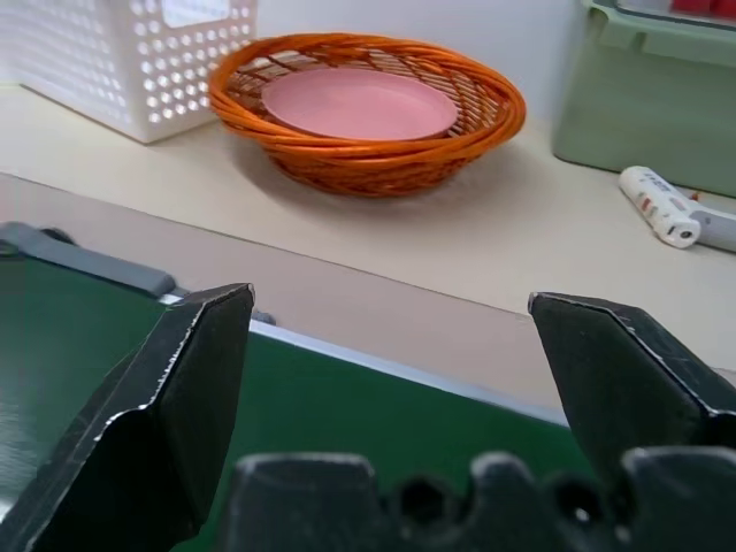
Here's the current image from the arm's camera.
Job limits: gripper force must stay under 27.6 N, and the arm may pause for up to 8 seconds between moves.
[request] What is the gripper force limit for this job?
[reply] 27.6 N
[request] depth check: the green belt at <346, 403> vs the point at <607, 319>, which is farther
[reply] green belt at <346, 403>
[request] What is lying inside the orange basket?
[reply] A pink plate
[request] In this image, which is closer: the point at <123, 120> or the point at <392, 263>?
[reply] point at <392, 263>
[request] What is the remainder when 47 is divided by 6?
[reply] The remainder is 5.
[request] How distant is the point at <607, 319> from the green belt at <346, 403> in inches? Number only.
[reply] 3.8
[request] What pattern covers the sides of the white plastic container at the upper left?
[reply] Rows of small round holes
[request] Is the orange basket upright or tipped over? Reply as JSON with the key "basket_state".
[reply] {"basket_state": "upright"}
